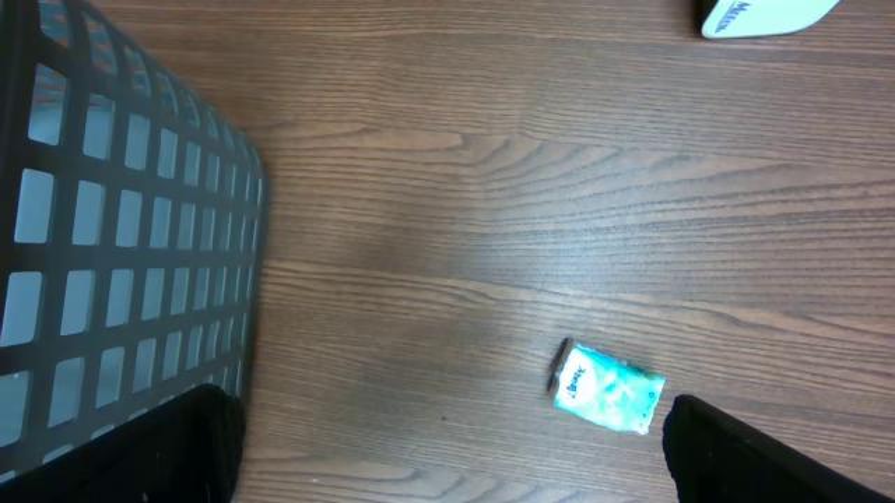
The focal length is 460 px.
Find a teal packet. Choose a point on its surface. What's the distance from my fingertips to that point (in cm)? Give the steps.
Where the fingertips would meet: at (445, 413), depth ~ 9.5 cm
Teal packet: at (604, 390), depth ~ 34.3 cm
Forward = object depth - fingertip depth = 34.3 - 9.5 = 24.8 cm
Right of the fingertips ~ 11.8 cm
Down from the fingertips ~ 7.0 cm
Straight-line distance = sqrt(forward**2 + right**2 + down**2) = sqrt(24.8**2 + 11.8**2 + 7.0**2) = 28.3 cm
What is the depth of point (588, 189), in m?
0.38
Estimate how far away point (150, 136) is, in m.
0.22
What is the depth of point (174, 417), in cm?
7.8
